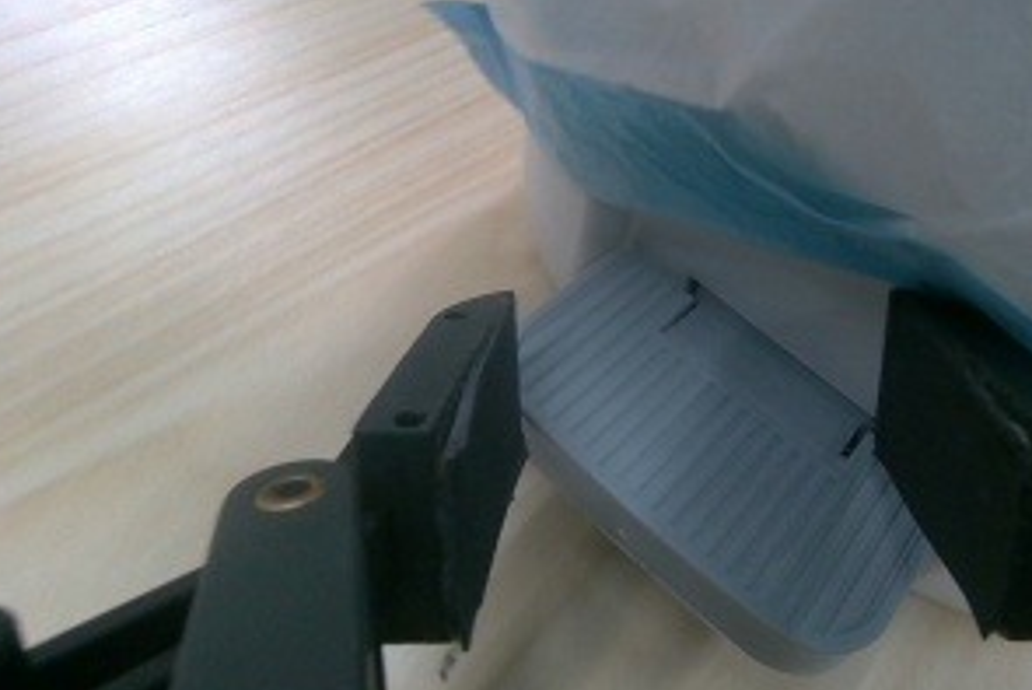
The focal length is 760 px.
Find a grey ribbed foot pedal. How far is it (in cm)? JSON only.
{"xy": [694, 436], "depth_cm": 10.8}
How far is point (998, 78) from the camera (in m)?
0.067
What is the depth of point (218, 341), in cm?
14.5
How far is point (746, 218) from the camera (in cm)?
9.5
